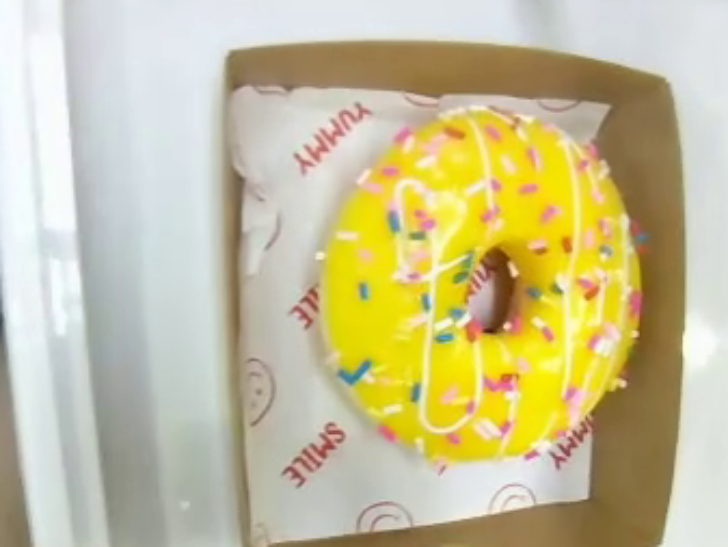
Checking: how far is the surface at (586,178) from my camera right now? Approx. 19.7 cm
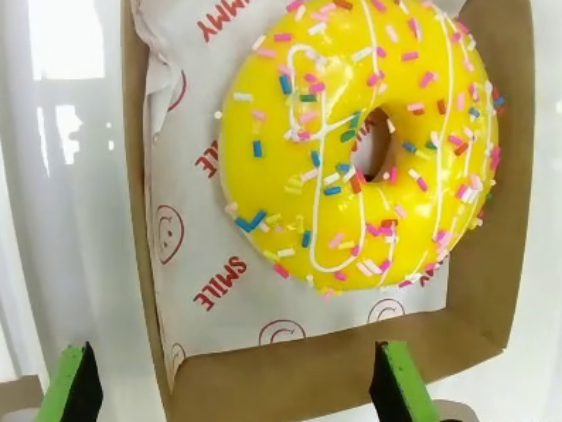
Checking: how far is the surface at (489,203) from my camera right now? Approx. 17.5 cm
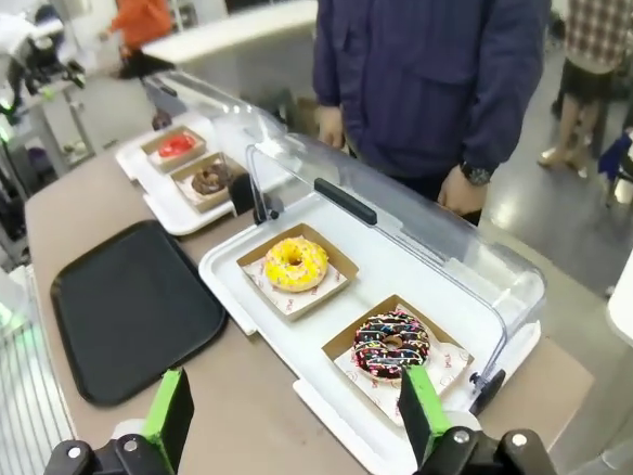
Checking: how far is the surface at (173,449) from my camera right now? Approx. 10.0 cm
